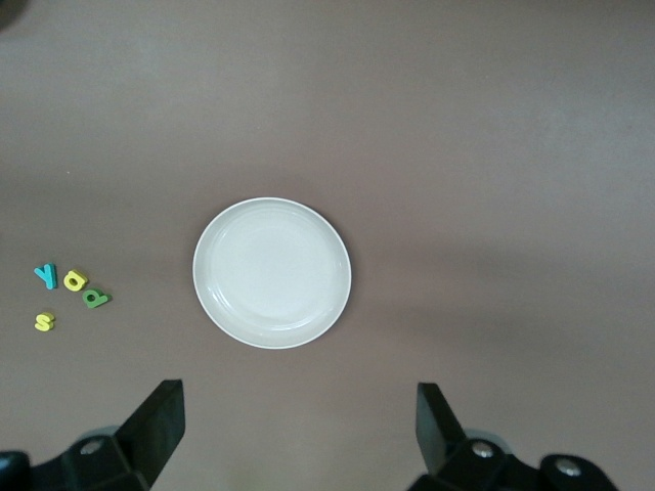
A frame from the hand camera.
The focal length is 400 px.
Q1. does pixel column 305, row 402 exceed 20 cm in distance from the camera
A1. Yes

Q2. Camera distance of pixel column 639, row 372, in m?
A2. 0.53 m

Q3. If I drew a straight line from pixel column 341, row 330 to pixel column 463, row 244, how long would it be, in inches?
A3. 8 in

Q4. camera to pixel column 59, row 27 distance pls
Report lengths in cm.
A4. 46 cm

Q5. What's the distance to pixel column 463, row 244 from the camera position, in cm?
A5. 50 cm

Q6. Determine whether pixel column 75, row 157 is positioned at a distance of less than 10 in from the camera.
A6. No

